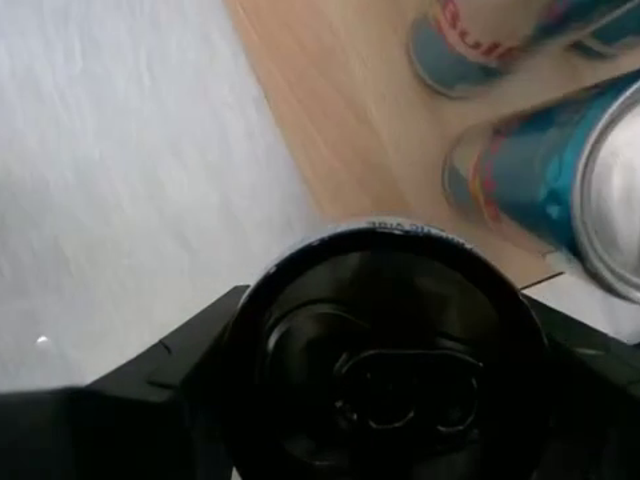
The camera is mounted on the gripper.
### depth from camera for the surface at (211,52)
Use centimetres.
26.2

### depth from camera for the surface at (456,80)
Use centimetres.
18.0

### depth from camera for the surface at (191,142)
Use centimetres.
27.1

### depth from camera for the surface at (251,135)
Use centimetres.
26.7

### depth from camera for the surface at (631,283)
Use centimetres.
8.8

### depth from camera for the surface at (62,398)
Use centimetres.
3.8

